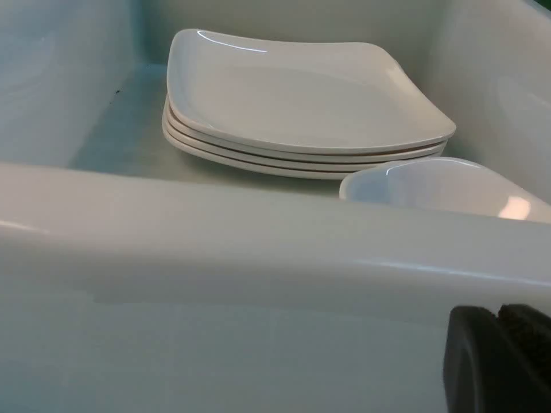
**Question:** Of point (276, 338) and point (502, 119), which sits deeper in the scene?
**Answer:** point (502, 119)

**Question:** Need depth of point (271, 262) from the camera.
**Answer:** 12.7 centimetres

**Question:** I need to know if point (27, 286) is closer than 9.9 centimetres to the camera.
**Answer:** no

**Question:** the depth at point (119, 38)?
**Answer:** 52.5 centimetres

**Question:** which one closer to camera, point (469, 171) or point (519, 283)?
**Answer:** point (519, 283)

